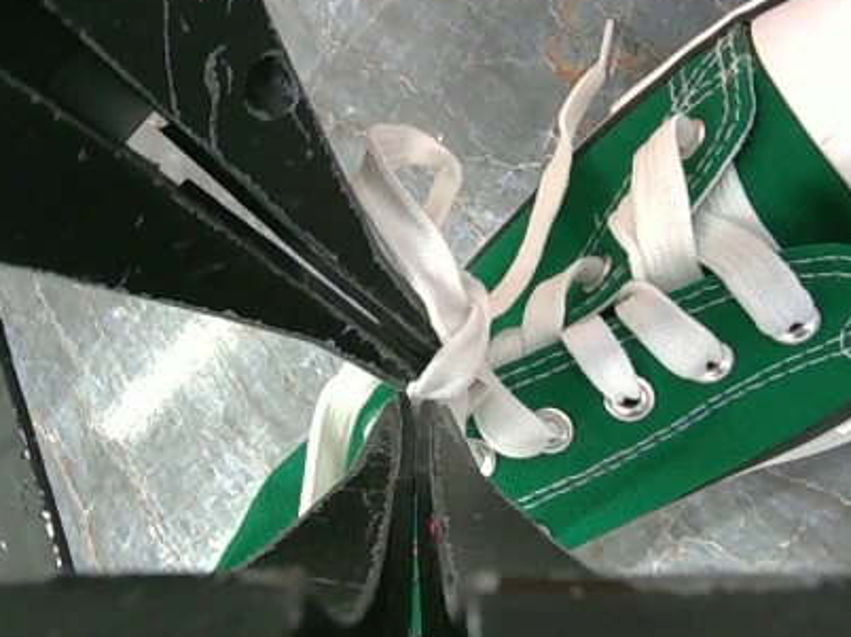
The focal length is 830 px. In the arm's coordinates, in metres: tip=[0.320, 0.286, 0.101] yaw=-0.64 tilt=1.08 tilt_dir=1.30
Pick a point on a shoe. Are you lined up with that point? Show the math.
Shoe: at (830, 216)
Where the gripper would land if it went straight down: (607, 411)
Gap right in the image: about 0.063 m
Gap up in the image: about 0.037 m
Image right, in the arm's axes = (cos(yaw), sin(yaw)) = (cos(-0.64), sin(-0.64)) = (0.802, -0.597)
Image up, in the arm's axes = (-sin(yaw), cos(yaw)) = (0.597, 0.802)
Move = gap right * image right + gap up * image up = 0.063 * (0.802, -0.597) + 0.037 * (0.597, 0.802) = (0.073, -0.008) m
Target = tip + move = (0.320, 0.286) + (0.073, -0.008) = (0.393, 0.278) m
Distance to move = sqrt(0.073^2 + (-0.008)^2) = 0.073 m
Lined up (within 0.02 m)? 0.073 >= 0.02, so no
